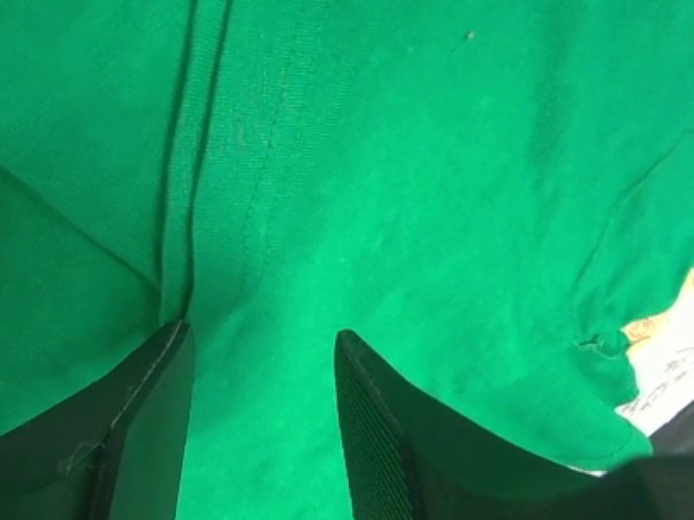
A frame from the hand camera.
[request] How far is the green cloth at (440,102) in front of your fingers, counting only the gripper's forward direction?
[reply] 6.3 cm.
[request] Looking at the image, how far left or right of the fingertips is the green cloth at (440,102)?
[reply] Right 4.8 cm.
